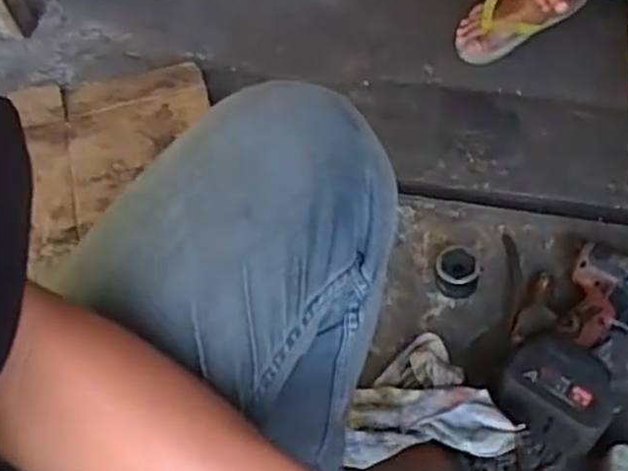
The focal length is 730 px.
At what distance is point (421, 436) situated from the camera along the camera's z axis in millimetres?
742

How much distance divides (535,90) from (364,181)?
83.3 cm

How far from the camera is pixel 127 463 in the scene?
0.36 metres

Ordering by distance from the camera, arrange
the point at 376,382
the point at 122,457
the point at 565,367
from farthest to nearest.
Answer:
the point at 376,382 > the point at 565,367 > the point at 122,457

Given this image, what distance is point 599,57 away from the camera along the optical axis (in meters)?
1.17

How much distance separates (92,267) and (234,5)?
110.5 cm

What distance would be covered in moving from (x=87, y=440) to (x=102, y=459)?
0.039 feet

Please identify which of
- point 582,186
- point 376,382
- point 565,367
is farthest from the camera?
point 582,186

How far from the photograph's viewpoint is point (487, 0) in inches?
48.22

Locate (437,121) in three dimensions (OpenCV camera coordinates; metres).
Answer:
(0.190, -0.174, 1.114)

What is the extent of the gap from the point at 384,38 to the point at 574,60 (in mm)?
327

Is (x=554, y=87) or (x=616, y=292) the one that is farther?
(x=554, y=87)

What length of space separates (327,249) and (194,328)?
0.09 m

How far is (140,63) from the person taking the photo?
135.1 centimetres

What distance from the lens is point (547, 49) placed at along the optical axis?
3.978 ft

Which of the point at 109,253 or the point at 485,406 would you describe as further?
the point at 485,406

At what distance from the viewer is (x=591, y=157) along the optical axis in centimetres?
104.5

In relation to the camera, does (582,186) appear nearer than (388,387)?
No

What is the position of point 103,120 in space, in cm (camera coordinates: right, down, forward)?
(-32.8, -18.0, 118.1)

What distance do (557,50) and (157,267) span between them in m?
0.98

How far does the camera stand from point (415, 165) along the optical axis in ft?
3.41

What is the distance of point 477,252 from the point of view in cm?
94.0

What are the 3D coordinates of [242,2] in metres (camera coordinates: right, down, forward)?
(-0.138, -0.454, 1.454)
